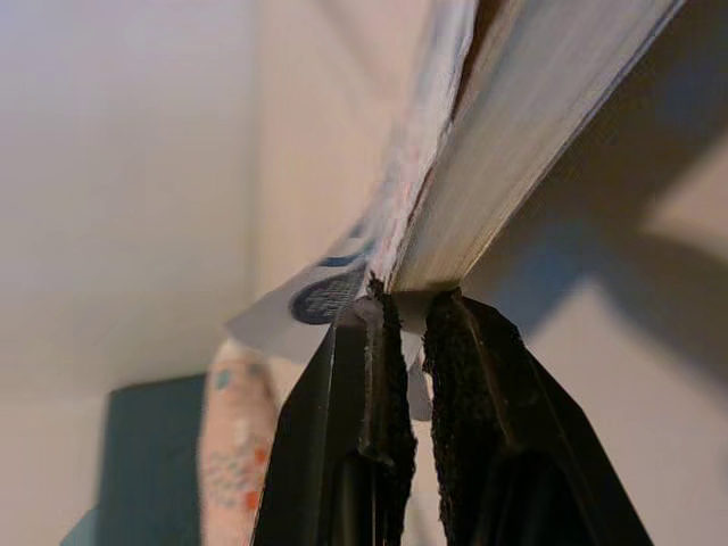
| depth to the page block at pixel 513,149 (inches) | 2.6 |
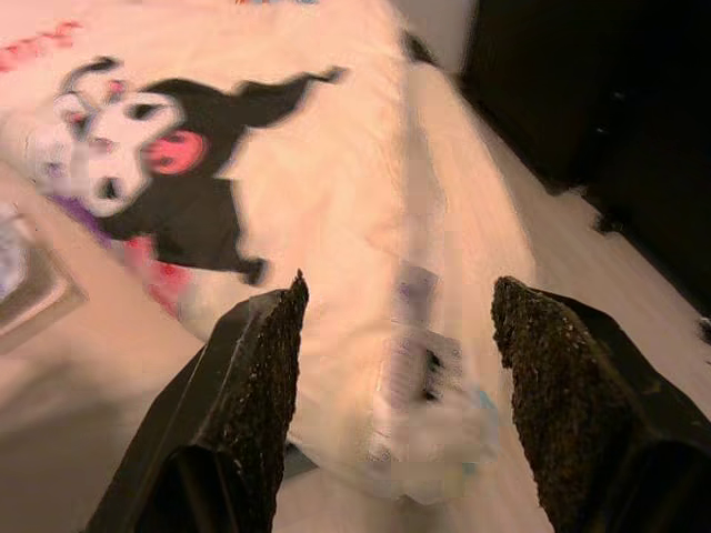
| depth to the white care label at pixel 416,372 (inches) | 10.8 |
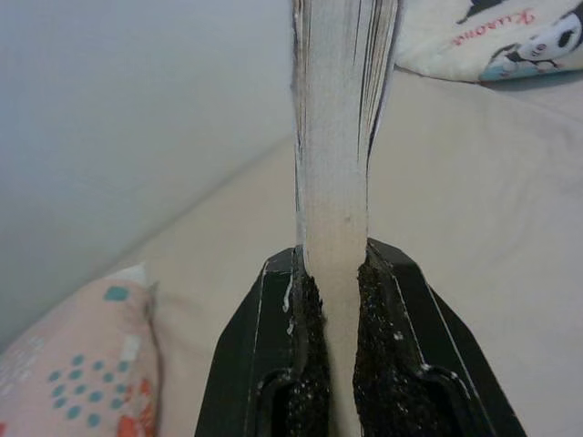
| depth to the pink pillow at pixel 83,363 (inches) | 18.3 |
